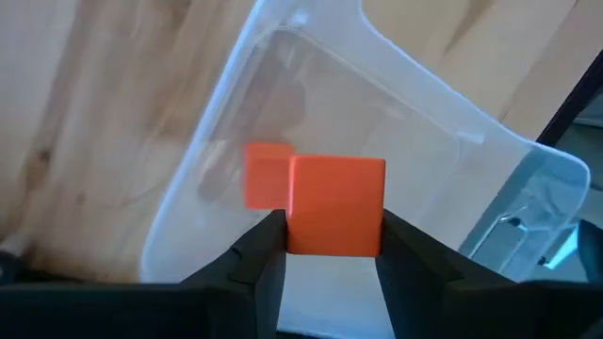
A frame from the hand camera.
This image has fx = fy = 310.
> Do you know how wide the red block @ (335, 204) is? Give it in metres.
Roughly 0.029m.
